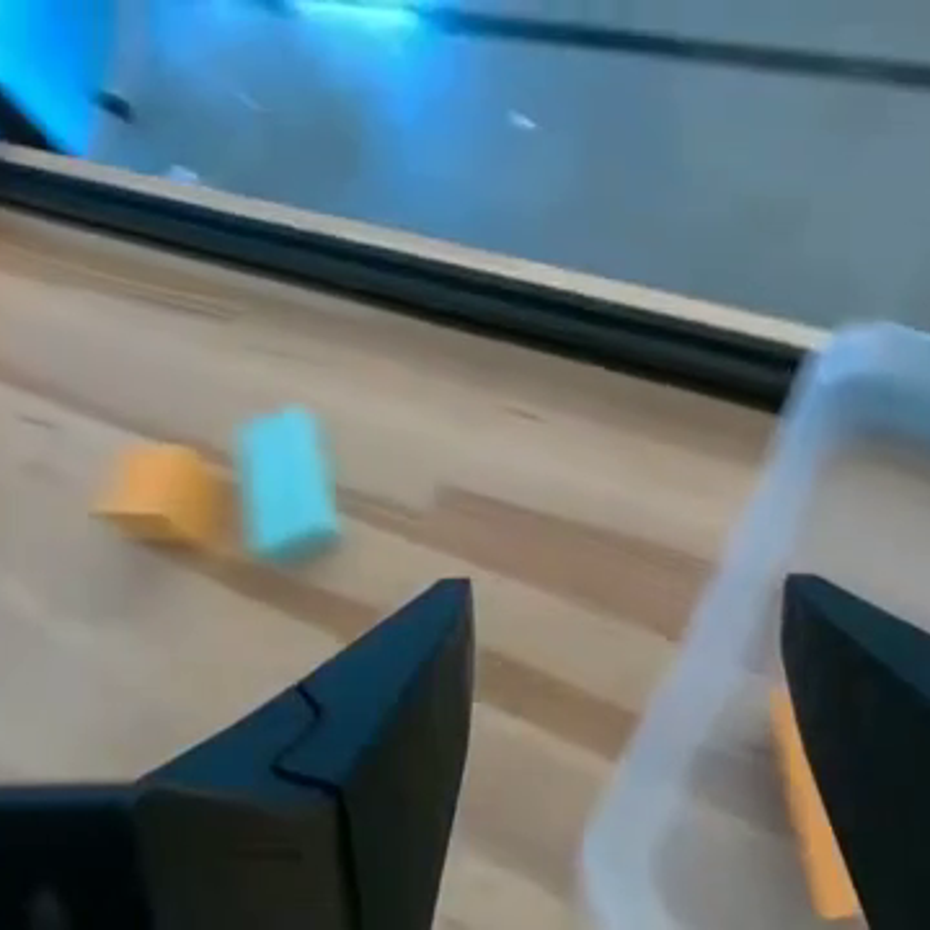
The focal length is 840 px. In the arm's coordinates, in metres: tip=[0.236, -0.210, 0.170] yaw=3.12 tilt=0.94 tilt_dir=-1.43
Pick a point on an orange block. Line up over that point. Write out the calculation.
Orange block: at (161, 502)
Spot straight below the gripper: (716, 833)
Offset right in the picture ≈ -0.197 m
Offset up in the picture ≈ 0.118 m
Picture right, in the arm's axes = (cos(yaw), sin(yaw)) = (cos(3.12), sin(3.12)) = (-1.000, 0.022)
Picture up, in the arm's axes = (-sin(yaw), cos(yaw)) = (-0.022, -1.000)
Move = offset right × picture right + offset up × picture up = -0.197 × (-1.000, 0.022) + 0.118 × (-0.022, -1.000) = (0.194, -0.122) m
New position = tip + move = (0.236, -0.210) + (0.194, -0.122) = (0.430, -0.332) m
Distance to move = √(0.194² + (-0.122)²) = 0.229 m
Lined up to begin with (within 0.02 m)? 0.229 ≥ 0.02, so no
